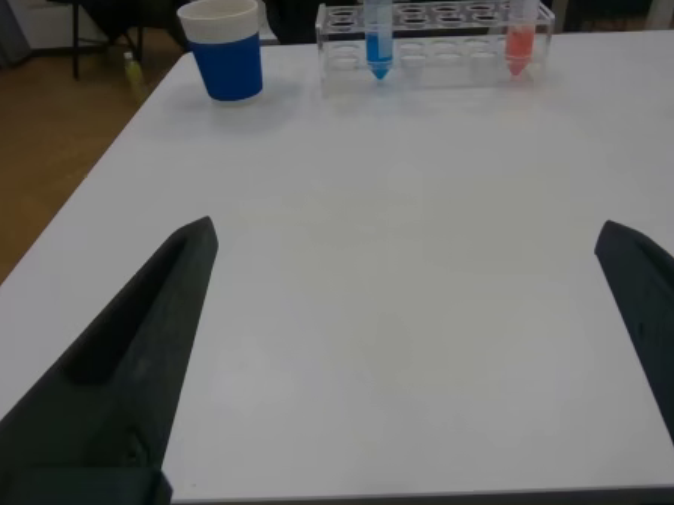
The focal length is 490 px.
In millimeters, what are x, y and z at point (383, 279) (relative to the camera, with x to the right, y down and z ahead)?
(31, 17, 312)

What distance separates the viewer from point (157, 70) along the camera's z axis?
2619mm

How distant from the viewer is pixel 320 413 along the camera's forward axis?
0.245 meters

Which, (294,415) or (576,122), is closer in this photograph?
(294,415)

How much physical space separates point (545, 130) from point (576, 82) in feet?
0.402

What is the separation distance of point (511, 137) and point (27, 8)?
319.2 centimetres

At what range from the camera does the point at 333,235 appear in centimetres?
34.9

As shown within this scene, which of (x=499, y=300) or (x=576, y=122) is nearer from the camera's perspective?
(x=499, y=300)

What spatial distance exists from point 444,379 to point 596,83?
419mm

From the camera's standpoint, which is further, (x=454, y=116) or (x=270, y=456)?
(x=454, y=116)

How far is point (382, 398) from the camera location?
248mm

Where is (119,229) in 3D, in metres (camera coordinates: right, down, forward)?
(-0.162, -0.017, 0.375)

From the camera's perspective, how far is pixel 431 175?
39.7 centimetres

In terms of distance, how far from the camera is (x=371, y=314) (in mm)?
292

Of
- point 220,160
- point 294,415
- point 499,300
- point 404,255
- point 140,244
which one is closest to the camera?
point 294,415

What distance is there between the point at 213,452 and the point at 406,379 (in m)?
0.102

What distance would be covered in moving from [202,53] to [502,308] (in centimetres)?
37.8

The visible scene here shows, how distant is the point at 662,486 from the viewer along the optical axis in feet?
0.666

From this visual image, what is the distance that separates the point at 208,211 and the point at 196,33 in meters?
0.197

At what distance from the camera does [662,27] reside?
5.368 feet

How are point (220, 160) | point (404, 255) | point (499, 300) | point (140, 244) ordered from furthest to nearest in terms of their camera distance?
point (220, 160) → point (140, 244) → point (404, 255) → point (499, 300)

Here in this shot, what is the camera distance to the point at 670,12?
160.4 centimetres

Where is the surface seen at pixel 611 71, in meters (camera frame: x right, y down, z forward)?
(0.309, -0.204, 0.526)
